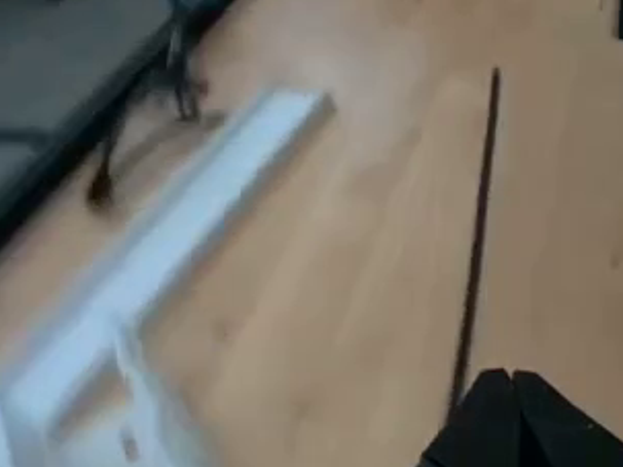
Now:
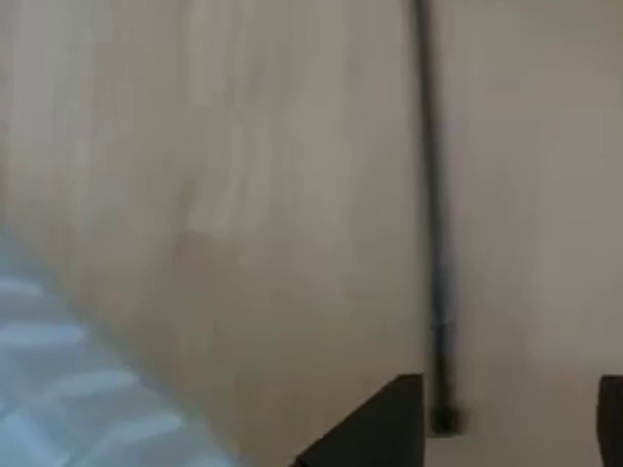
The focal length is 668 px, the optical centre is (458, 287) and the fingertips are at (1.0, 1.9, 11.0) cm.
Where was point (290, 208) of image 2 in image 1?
[359, 415]
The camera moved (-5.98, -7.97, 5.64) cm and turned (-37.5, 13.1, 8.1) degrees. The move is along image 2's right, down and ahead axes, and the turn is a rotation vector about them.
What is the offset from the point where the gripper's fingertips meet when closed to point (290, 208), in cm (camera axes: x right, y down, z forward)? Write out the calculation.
In image 1: (359, 415)
Lens distortion: small
With the camera's turn undone = (359, 415) rotated by (37.5, -13.1, -8.1) degrees = (159, -27)
Shift in y = -27 - 208 = -235 px
Pixels from centre = -27 - 287 = -314 px
Depth = (focal length * move down - pixels from centre * move ahead) / shift = (668 * (-7.97) - (-314) * 5.64) / (-235) = (-5323.96 - (-1770.96)) / (-235) = -3553 / (-235) = 15.1 cm
Right of the camera = (x - centre x) * depth / focal length = (290 - 458) * 15.1 / 668 = -3.8 cm
Down from the camera = (y - centre y) * depth / focal length = (208 - 287) * 15.1 / 668 = -1.8 cm
Offset = (right, down, depth) - fingertips = (-3.8, -1.8, 15.1) - (1.0, 1.9, 11.0) = (-4.8, -3.7, 4.1) cm
Between the fingers? no
